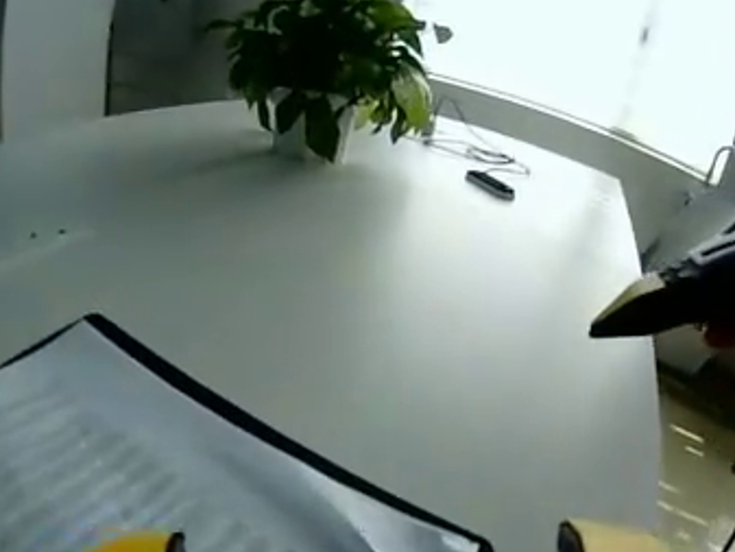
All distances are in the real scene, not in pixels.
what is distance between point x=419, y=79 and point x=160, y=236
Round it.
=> 50 cm
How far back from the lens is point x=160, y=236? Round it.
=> 44 cm
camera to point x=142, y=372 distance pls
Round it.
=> 26 cm
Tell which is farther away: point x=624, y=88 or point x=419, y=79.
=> Point x=624, y=88
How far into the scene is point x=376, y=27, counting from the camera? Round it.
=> 67 cm
